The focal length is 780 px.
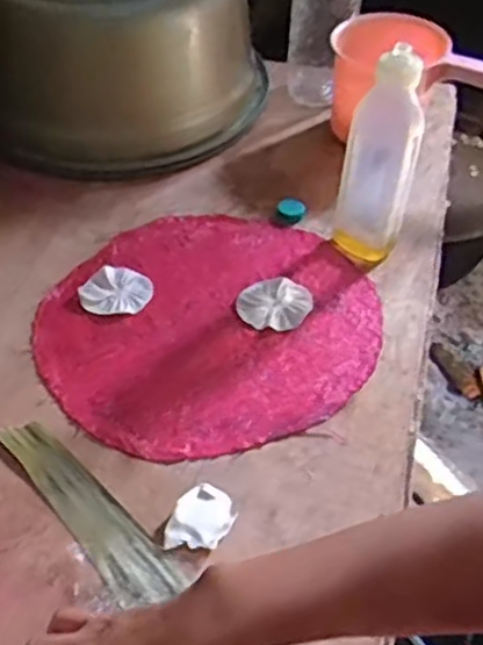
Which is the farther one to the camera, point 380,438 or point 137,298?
point 137,298

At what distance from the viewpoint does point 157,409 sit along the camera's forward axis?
71.8cm

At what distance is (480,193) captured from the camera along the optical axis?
1839mm

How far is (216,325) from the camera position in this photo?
80.0cm

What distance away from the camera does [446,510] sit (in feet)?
1.425

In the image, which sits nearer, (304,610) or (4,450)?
(304,610)

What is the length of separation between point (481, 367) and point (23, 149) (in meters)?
1.453

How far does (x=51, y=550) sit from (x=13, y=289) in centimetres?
33.6

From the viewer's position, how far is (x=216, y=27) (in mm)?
978

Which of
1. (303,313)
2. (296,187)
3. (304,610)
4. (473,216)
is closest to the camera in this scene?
(304,610)

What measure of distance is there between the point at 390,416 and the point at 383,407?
0.012 metres

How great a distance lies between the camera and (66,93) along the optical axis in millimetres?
945

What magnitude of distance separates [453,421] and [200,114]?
1.220 m

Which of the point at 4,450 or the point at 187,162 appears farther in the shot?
the point at 187,162

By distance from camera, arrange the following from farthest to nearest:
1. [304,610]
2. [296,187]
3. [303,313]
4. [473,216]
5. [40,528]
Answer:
1. [473,216]
2. [296,187]
3. [303,313]
4. [40,528]
5. [304,610]

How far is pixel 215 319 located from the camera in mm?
805

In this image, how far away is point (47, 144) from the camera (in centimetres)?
96.6

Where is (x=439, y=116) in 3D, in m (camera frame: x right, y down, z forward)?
(0.269, -0.279, 1.115)

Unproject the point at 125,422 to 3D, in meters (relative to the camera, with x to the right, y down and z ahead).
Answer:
(-0.106, 0.092, 0.702)

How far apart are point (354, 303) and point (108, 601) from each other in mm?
406

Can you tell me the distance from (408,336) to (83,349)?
326mm

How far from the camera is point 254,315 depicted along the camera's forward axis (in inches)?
31.85

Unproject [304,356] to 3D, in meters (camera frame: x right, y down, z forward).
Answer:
(0.062, 0.034, 0.774)
